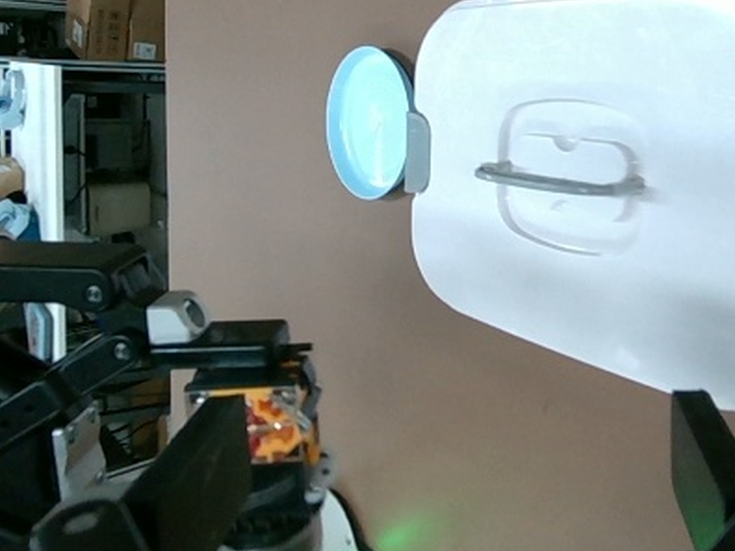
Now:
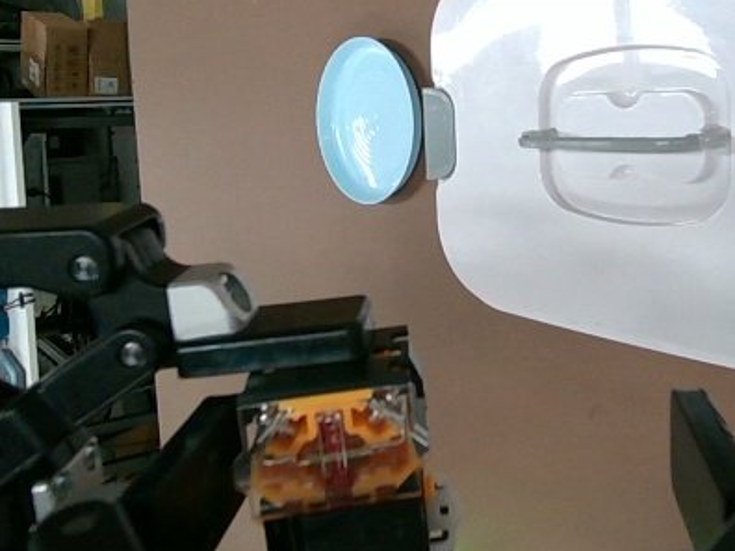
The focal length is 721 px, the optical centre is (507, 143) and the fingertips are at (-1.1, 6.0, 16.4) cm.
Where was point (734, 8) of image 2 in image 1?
[655, 79]
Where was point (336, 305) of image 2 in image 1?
[261, 326]
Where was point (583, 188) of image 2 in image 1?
[530, 215]
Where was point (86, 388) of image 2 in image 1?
[90, 371]
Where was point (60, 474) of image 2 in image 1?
[71, 424]
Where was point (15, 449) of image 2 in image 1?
[43, 406]
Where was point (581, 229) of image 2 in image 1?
[526, 250]
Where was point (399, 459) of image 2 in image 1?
[288, 435]
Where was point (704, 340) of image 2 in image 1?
[617, 356]
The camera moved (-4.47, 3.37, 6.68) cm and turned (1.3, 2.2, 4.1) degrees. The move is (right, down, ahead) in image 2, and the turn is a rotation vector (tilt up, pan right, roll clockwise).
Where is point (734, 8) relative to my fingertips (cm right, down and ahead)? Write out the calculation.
In image 1: (655, 79)
Lens distortion: small
Corrected for the turn = (655, 79) rotated by (-1.3, -2.2, -4.1) degrees = (622, 87)
Disparity in x = 622 - 734 = -112 px
Pixels from centre = 622 - 507 = 115 px
Depth = (focal length * move right - pixels from centre * move ahead) / disparity = (721 * (-4.47) - 115 * 6.68) / (-112) = (-3222.87 - 768.2) / (-112) = -3991.07 / (-112) = 35.6 cm
Right of the camera = (x - centre x) * depth / focal length = (734 - 507) * 35.6 / 721 = 11.2 cm
Down from the camera = (y - centre y) * depth / focal length = (8 - 143) * 35.6 / 721 = -6.7 cm
From the fingertips = (right, down, depth) - fingertips = (11.2, -6.7, 35.6) - (-1.1, 6.0, 16.4) = (12.3, -12.7, 19.2) cm
Is that point where the fingertips would close? no
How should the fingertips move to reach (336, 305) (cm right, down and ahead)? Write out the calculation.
In image 1: (261, 326)
Lens distortion: small
Corrected for the turn = (261, 326) rotated by (-1.3, -2.2, -4.1) degrees = (243, 365)
Disparity in x = 243 - 336 = -93 px
Pixels from centre = 243 - 507 = -264 px
Depth = (focal length * move right - pixels from centre * move ahead) / disparity = (721 * (-4.47) - (-264) * 6.68) / (-93) = (-3222.87 - (-1763.52)) / (-93) = -1459.35 / (-93) = 15.7 cm
Right of the camera = (x - centre x) * depth / focal length = (336 - 507) * 15.7 / 721 = -3.7 cm
Down from the camera = (y - centre y) * depth / focal length = (305 - 143) * 15.7 / 721 = 3.5 cm
From the fingertips = (right, down, depth) - fingertips = (-3.7, 3.5, 15.7) - (-1.1, 6.0, 16.4) = (-2.6, -2.5, -0.7) cm
Is that point where the fingertips would close? no
